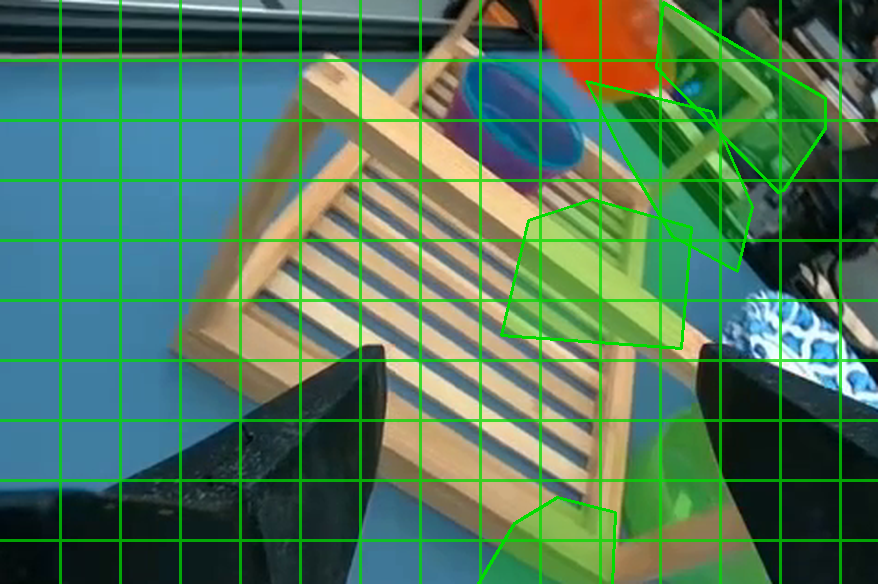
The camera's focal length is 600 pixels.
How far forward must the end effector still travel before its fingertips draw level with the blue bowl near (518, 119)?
That'd be 16.3 inches.
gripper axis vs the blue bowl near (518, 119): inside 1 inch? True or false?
true
